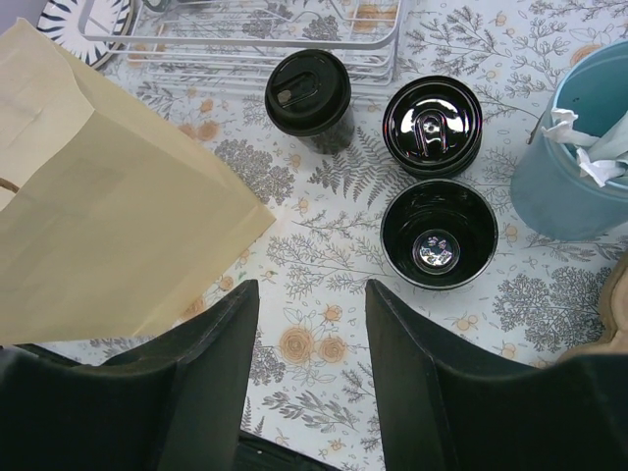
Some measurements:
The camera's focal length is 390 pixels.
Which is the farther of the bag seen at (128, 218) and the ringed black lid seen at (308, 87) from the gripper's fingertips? the ringed black lid
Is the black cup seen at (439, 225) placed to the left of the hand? no
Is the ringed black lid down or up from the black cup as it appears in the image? up
